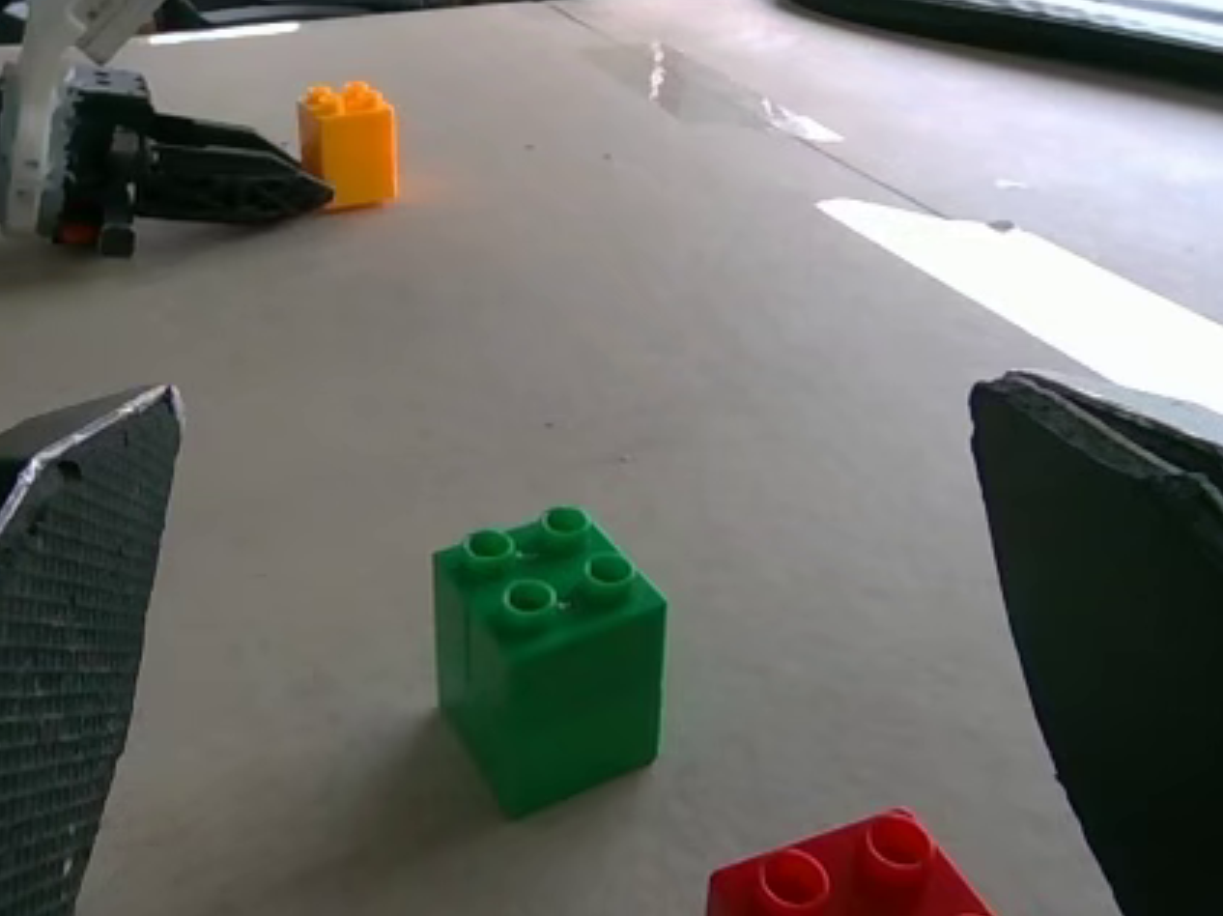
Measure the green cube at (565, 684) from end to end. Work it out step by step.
Physical span ≈ 4.7 cm
Opposite edges: (502, 530), (603, 777)
Span in the image = √((603 − 502)² + (777 − 530)²) = 267 px
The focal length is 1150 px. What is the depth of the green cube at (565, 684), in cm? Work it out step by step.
Depth = focal length × physical span ÷ span in the image = 1150 × 4.7 ÷ 267 = 20.2 cm
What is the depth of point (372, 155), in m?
0.46
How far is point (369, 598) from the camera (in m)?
0.25
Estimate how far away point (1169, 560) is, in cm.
7.1
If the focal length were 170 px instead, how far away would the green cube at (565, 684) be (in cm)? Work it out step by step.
Depth = focal length × physical span ÷ span in the image = 170 × 4.7 ÷ 267 = 3.0 cm
